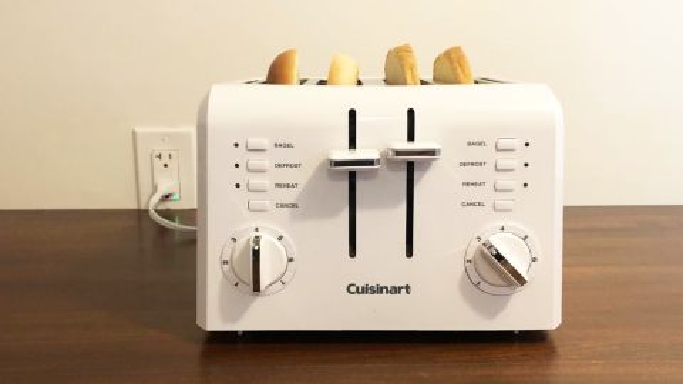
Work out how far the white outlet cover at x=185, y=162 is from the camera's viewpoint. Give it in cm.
138.9
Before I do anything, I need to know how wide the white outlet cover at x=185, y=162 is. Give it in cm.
7.4
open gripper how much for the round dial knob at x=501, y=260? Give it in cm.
5.2
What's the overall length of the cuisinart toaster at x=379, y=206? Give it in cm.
28.6
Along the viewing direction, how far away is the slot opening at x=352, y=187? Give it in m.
0.900
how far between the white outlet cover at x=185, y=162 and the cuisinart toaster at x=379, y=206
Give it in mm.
537
